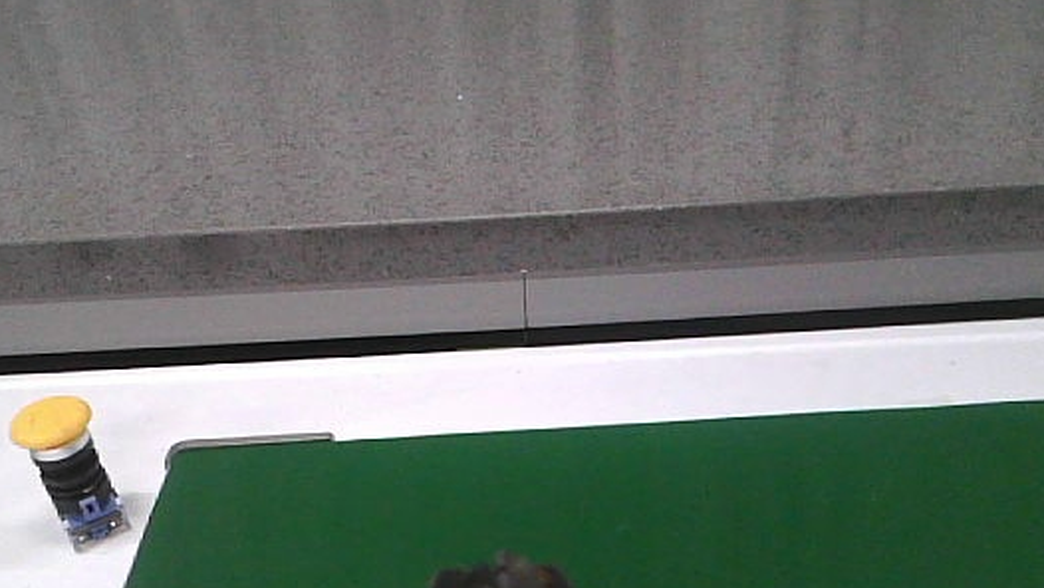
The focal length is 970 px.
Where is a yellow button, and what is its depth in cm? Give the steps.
Position in the image: (48, 424)
Edges: (10, 428), (88, 419)
Span in the image = sqrt((88 - 10)^2 + (428 - 419)^2) = 79 px
True span: about 3.6 cm
Distance = focal length * true span / span in the image = 970 * 3.6 / 79 = 44.2 cm
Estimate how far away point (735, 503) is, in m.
0.409
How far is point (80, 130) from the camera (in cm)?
70.4
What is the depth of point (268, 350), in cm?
63.9
